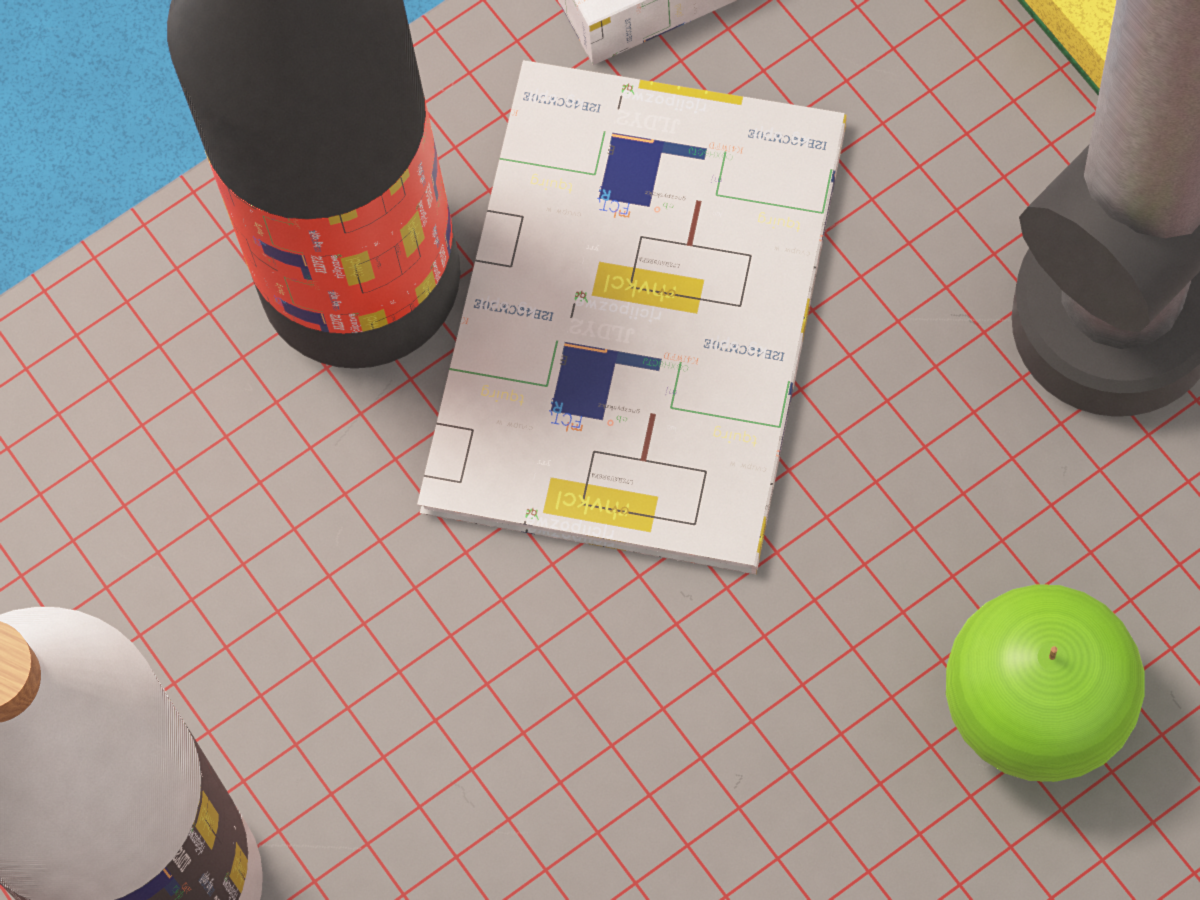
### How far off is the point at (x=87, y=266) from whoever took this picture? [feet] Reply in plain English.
I'd estimate 4.7ft.

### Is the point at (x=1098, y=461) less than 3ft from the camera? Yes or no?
No.

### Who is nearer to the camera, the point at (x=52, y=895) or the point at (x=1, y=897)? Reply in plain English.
Should be the point at (x=52, y=895).

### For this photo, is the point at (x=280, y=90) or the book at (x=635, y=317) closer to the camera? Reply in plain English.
The point at (x=280, y=90) is the nearer one.

